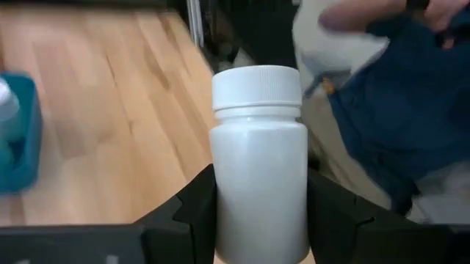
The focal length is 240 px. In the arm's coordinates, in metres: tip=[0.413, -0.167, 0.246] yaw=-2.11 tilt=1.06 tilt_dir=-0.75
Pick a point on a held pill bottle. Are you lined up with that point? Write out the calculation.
Held pill bottle: pixel (258, 169)
Where the gripper would land if it went straight down: (259, 175)
Error right in the image: about -0.012 m
Error up in the image: about -0.013 m (measured in the arm's xy plane; from this camera angle, the point appears above the landing spot)
Image right, in the arm's axes = (cos(yaw), sin(yaw)) = (cos(-2.11), sin(-2.11)) = (-0.513, -0.858)
Image up, in the arm's axes = (-sin(yaw), cos(yaw)) = (0.858, -0.513)
Move = error right * image right + error up * image up = -0.012 * (-0.513, -0.858) + (-0.013) * (0.858, -0.513) = (-0.005, 0.017) m
Target = tip + move = (0.413, -0.167) + (-0.005, 0.017) = (0.408, -0.150) m
Length of the move = sqrt((-0.005)^2 + 0.017^2) = 0.018 m
Lined up (within 0.02 m)? 0.018 < 0.02, so yes
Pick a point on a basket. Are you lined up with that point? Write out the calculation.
Basket: pixel (17, 132)
Where the gripper would land if it went straight down: (259, 175)
Error right in the image: about -0.215 m
Error up in the image: about 0.124 m
Image right, in the arm's axes = (cos(yaw), sin(yaw)) = (cos(-2.11), sin(-2.11)) = (-0.513, -0.858)
Image up, in the arm's axes = (-sin(yaw), cos(yaw)) = (0.858, -0.513)
Move = error right * image right + error up * image up = -0.215 * (-0.513, -0.858) + 0.124 * (0.858, -0.513) = (0.217, 0.121) m
Target = tip + move = (0.413, -0.167) + (0.217, 0.121) = (0.630, -0.046) m
Length of the move = sqrt(0.217^2 + 0.121^2) = 0.248 m
Lined up (within 0.02 m)? 0.248 >= 0.02, so no
